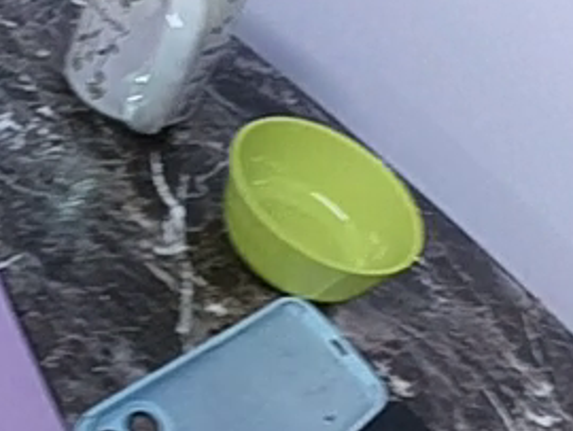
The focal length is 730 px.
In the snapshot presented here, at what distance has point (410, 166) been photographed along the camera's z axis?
56.5 cm

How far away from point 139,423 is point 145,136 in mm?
194

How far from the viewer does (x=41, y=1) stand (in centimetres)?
48.5

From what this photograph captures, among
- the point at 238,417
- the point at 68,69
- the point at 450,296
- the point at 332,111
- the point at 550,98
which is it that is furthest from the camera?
the point at 332,111

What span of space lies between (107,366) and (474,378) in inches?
8.69

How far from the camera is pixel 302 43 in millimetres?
579

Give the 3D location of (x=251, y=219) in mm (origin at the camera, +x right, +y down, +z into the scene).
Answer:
(-17, 2, 346)

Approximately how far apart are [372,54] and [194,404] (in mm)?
337

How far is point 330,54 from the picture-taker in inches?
22.47

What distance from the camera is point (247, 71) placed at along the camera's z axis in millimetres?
537

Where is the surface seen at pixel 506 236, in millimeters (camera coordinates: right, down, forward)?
(169, 15, 542)

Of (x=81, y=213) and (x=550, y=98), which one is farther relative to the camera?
(x=550, y=98)

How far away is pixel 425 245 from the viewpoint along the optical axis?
0.484m

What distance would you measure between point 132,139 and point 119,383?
170 millimetres

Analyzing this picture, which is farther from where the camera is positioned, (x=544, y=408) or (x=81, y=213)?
(x=544, y=408)

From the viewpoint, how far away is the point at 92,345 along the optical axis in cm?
30.8

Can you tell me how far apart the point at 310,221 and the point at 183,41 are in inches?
5.24

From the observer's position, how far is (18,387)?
0.269 meters

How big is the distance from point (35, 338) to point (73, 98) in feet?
0.582

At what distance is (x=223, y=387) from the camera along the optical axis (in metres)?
0.320

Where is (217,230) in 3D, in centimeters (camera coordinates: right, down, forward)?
(-3.8, 0.8, 39.9)

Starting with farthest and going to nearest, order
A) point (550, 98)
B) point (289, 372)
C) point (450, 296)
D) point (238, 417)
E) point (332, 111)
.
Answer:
point (332, 111)
point (550, 98)
point (450, 296)
point (289, 372)
point (238, 417)
